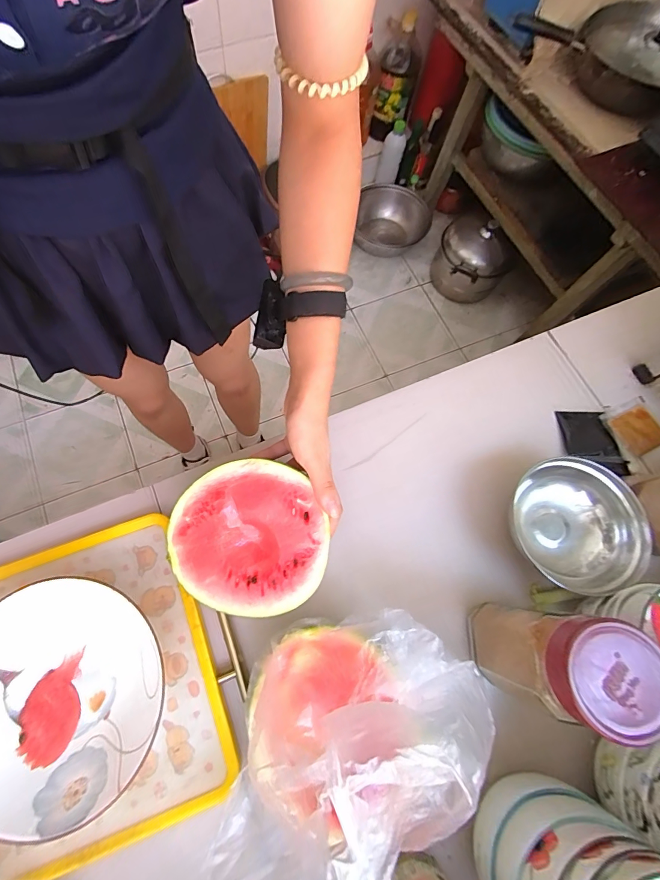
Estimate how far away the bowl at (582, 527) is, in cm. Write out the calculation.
Edges: (511, 528), (651, 528)
Physical size: about 16.1 cm
Size in pixels = 651 - 511 = 140 px
Focal length: about 390 px
Depth = focal length * physical size / size in pixels = 390 * 16.1 / 140 = 44.9 cm
